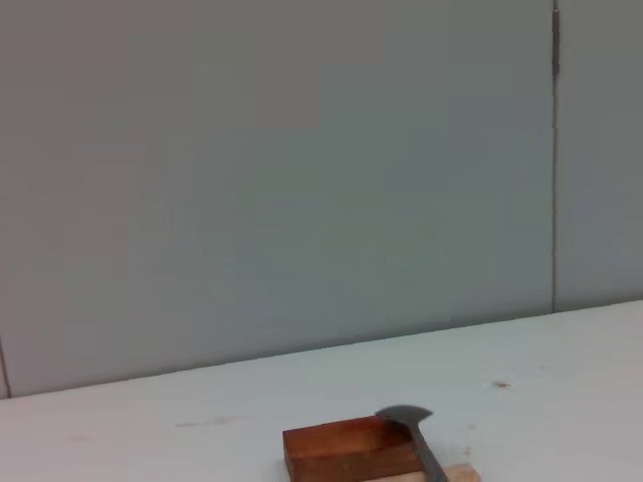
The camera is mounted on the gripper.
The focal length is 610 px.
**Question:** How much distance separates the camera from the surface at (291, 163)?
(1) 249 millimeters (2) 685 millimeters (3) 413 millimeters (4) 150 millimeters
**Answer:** (3) 413 millimeters

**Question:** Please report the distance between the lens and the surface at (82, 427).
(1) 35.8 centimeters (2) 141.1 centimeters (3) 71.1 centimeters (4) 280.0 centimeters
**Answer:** (1) 35.8 centimeters

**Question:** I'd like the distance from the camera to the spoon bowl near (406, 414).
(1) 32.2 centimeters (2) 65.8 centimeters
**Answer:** (1) 32.2 centimeters

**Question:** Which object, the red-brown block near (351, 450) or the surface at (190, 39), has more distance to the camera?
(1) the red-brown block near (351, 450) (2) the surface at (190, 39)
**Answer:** (2) the surface at (190, 39)

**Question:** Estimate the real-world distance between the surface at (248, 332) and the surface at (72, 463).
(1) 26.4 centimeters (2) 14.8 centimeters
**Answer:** (2) 14.8 centimeters

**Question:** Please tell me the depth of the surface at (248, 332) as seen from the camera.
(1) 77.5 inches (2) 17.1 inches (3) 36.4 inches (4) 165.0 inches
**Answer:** (2) 17.1 inches

